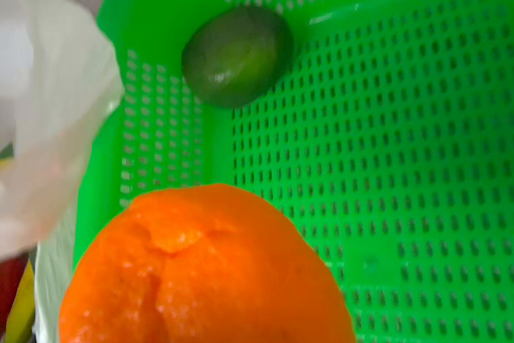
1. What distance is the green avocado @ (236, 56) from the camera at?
0.222 meters
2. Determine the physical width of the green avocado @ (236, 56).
0.072 meters
